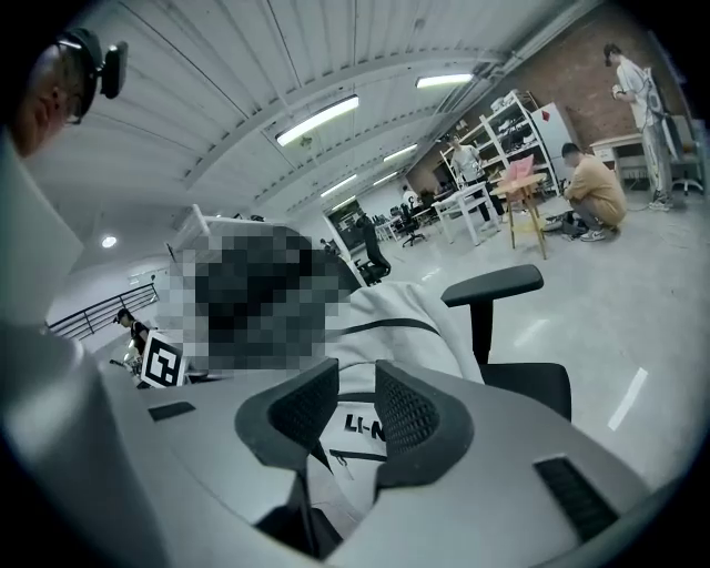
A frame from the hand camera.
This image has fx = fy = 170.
d(point (462, 234), point (430, 152)) (feet)	12.3
point (497, 260) depth (from camera) (feet)	5.2
point (430, 152) camera distance (feet)	14.9
point (369, 203)–point (387, 130) distance (feet)	7.5
point (489, 174) z-depth (feet)	10.3
point (369, 203) depth estimate (feet)	16.9
point (387, 130) observed depth (feet)	10.3
